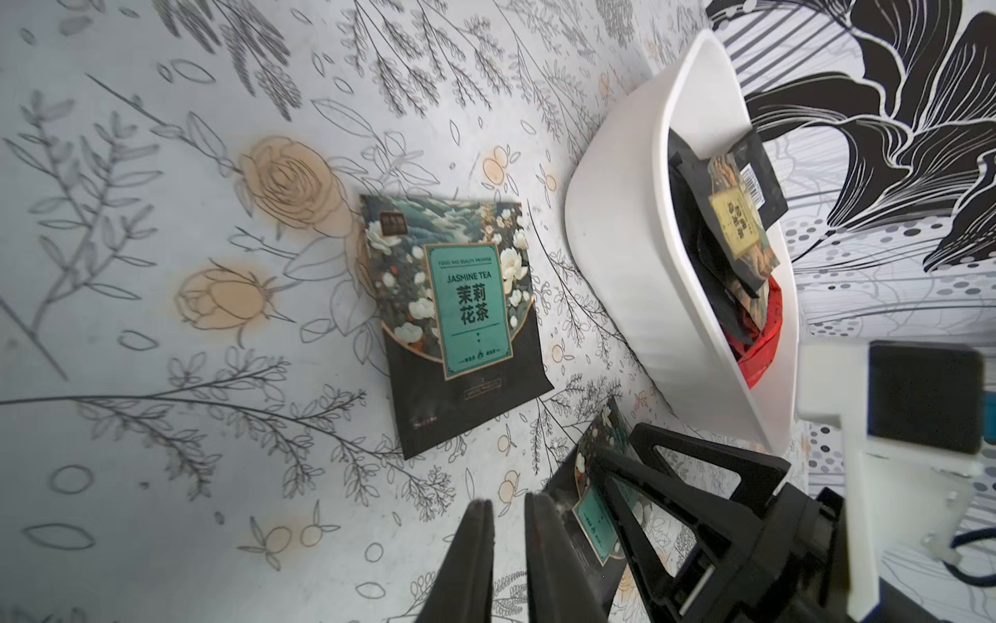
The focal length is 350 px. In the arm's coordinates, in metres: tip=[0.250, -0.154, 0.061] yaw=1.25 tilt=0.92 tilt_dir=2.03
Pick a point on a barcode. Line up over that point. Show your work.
Barcode: at (748, 176)
Going straight down, the gripper lands at: (412, 470)
Error right in the picture ≈ 0.222 m
Error up in the picture ≈ 0.159 m
Picture right, in the arm's axes = (cos(yaw), sin(yaw)) = (cos(1.25), sin(1.25)) = (0.315, 0.949)
Picture up, in the arm's axes = (-sin(yaw), cos(yaw)) = (-0.949, 0.315)
Move = error right * picture right + error up * picture up = 0.222 * (0.315, 0.949) + 0.159 * (-0.949, 0.315) = (-0.081, 0.261) m
New position = tip + move = (0.250, -0.154) + (-0.081, 0.261) = (0.169, 0.107) m
Length of the move = sqrt((-0.081)^2 + 0.261^2) = 0.273 m
Already lined up (within 0.02 m)? 0.273 >= 0.02, so no
